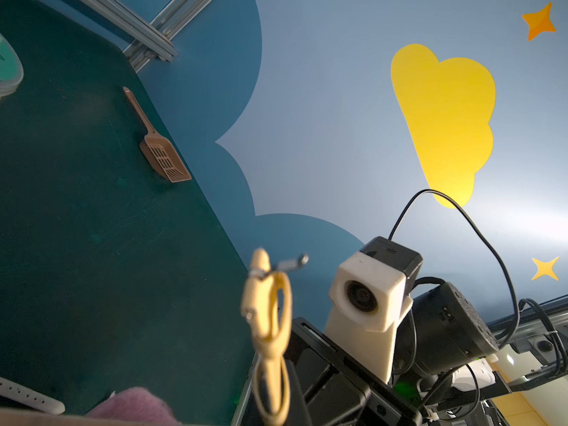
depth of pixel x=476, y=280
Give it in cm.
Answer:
60.5cm
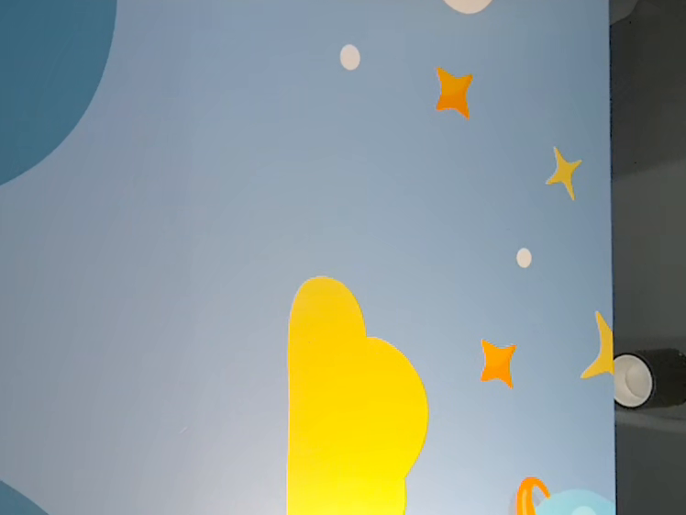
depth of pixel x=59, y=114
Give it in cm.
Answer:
57.4cm
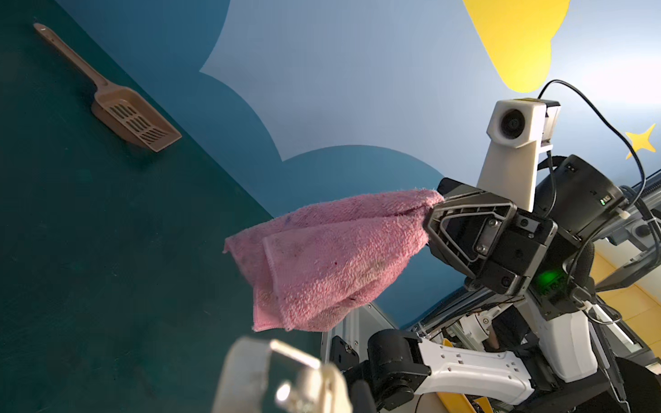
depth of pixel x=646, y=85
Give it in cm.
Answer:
53.1cm
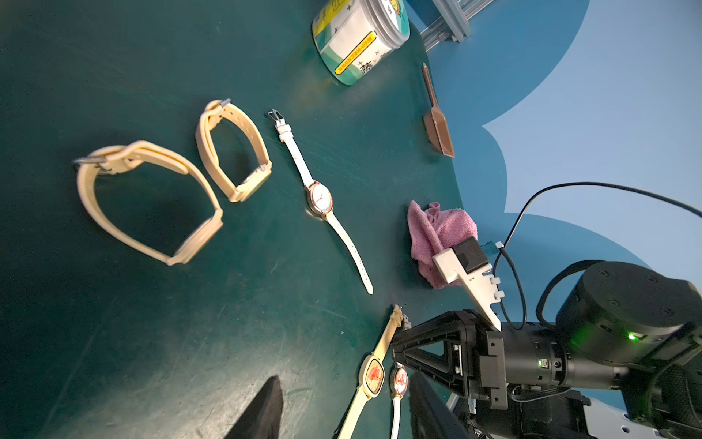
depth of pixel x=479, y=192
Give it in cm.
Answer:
63.9cm
